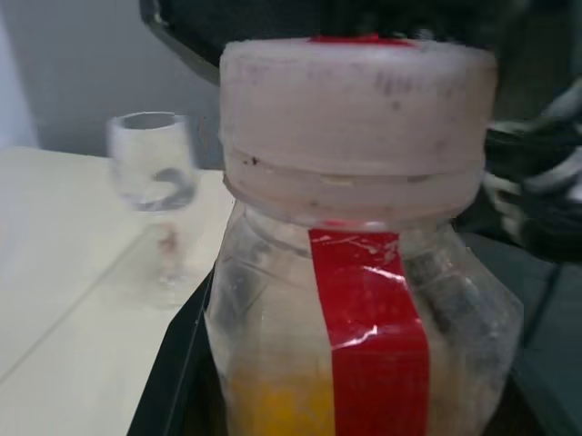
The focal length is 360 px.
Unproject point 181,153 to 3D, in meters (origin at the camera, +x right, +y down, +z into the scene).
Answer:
(-0.091, -0.056, 0.300)

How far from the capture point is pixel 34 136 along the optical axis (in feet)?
2.37

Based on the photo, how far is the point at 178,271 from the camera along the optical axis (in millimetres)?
387

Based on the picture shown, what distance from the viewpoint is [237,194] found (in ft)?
0.20

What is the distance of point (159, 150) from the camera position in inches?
11.25

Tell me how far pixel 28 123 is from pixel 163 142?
1.979 ft

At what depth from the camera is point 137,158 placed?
0.928ft

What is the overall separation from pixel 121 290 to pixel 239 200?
345mm

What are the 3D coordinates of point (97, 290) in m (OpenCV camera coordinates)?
(-0.192, 0.071, 0.356)

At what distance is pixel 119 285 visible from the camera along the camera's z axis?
363 mm

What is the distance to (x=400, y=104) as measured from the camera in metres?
0.05

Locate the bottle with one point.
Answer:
[358, 273]

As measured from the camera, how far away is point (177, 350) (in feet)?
0.21

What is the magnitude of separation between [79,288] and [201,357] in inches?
14.02

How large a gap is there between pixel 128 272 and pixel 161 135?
0.17 metres
